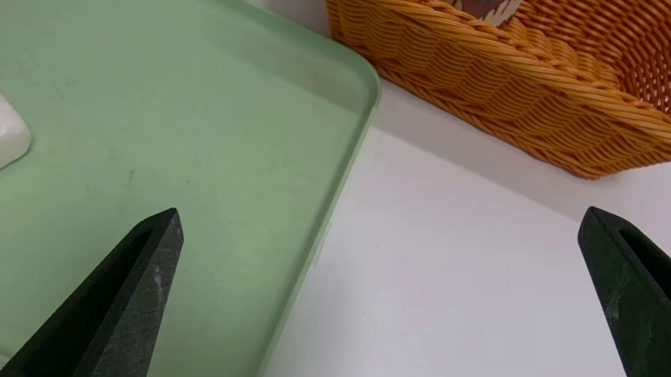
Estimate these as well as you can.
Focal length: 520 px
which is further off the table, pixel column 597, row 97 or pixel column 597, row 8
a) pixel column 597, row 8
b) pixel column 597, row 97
b
